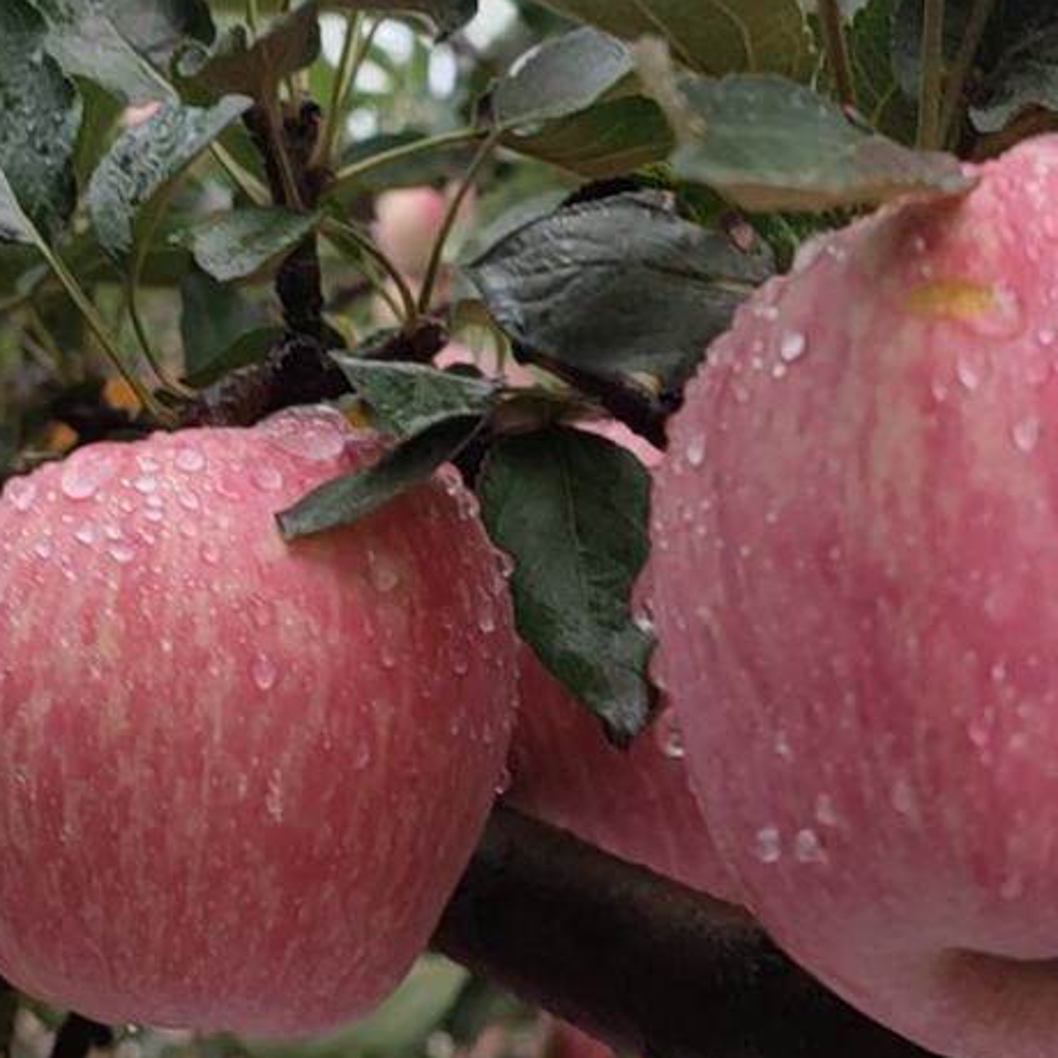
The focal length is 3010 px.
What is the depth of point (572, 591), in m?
0.398
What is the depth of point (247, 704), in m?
0.389
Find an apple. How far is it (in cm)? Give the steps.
Location: (210, 727)
Opposite edges: (79, 1008), (349, 432)
Size in pixels = √((349 − 79)² + (1008 − 432)²) = 636 px
Actual size ≈ 8.4 cm
Depth = focal length × actual size / size in pixels = 3010 × 8.4 / 636 = 39.8 cm
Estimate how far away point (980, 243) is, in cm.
33.0
